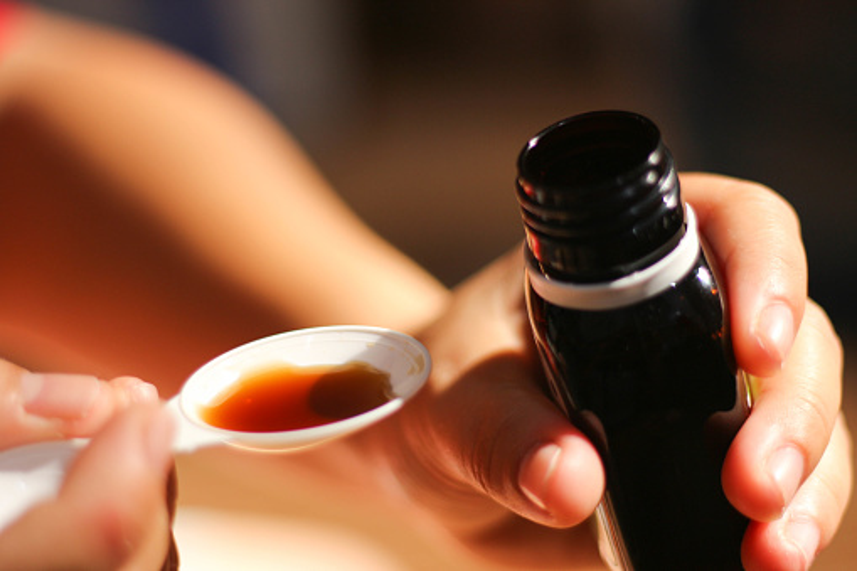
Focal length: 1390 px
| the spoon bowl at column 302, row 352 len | 0.045 meters. |
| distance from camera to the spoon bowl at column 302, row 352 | 0.244 meters. |
